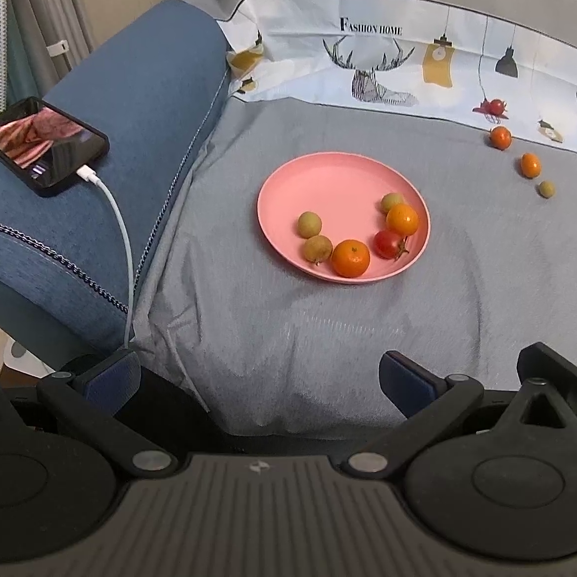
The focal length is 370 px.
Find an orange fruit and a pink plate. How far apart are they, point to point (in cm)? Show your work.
Orange fruit: pixel (350, 256), depth ~ 36.1 cm
Pink plate: pixel (344, 187), depth ~ 45.2 cm
Gap in the image plane ~ 9.1 cm
Depth gap = 45.2 - 36.1 = 9.1 cm
Total distance = sqrt(gap in the image plane**2 + depth gap**2) = sqrt(9.1**2 + 9.1**2) = 12.9 cm
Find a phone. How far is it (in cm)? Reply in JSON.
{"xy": [33, 138], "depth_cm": 28.0}
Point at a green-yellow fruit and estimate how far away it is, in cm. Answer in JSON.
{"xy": [309, 225], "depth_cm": 40.1}
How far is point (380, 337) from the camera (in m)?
0.34
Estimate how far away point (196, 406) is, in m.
0.33
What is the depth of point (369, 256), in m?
0.37
